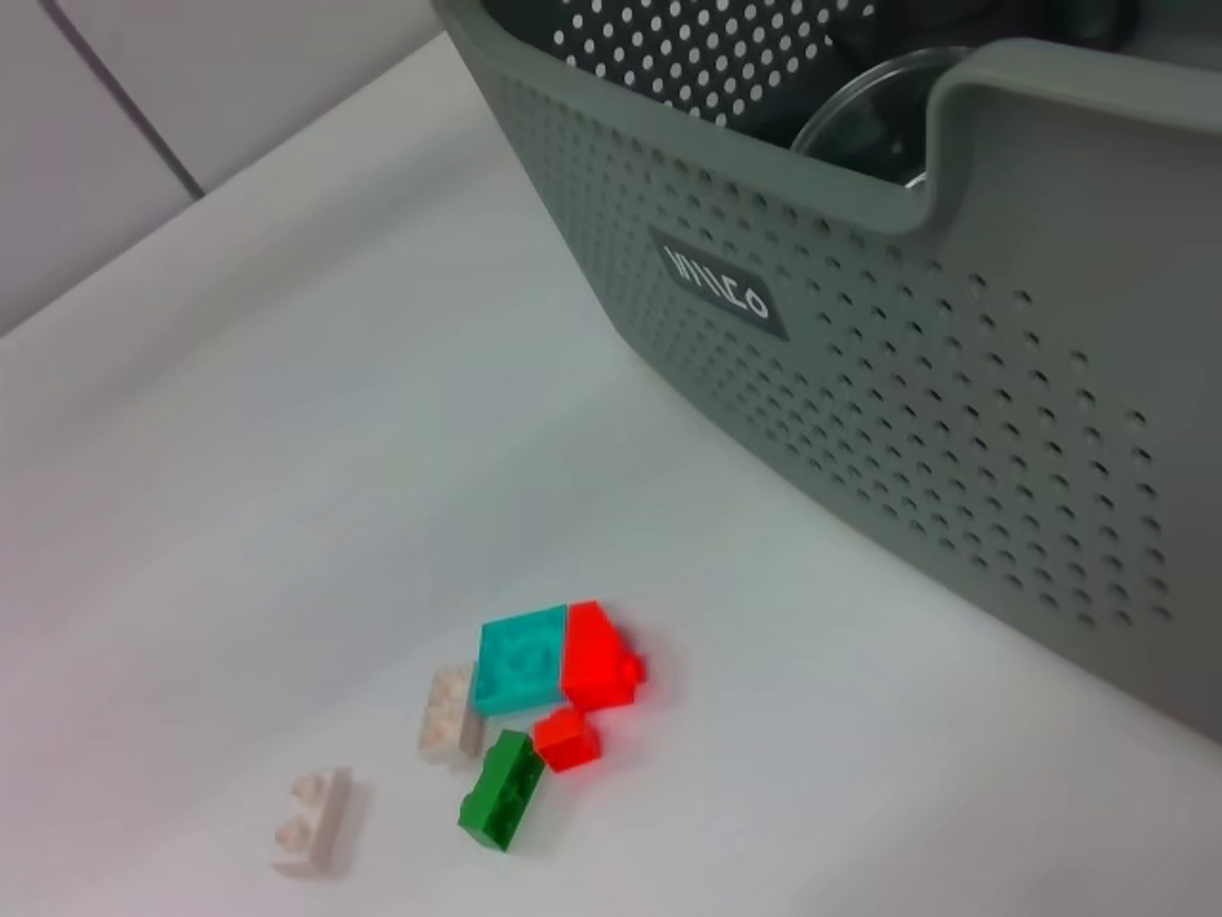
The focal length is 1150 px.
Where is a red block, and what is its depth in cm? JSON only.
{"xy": [566, 744], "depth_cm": 33.7}
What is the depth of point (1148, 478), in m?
0.211
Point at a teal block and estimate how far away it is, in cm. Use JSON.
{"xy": [520, 648], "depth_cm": 37.0}
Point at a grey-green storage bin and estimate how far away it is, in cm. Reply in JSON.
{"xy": [969, 358], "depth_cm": 22.9}
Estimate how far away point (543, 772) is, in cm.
34.8
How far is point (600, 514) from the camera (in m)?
0.409
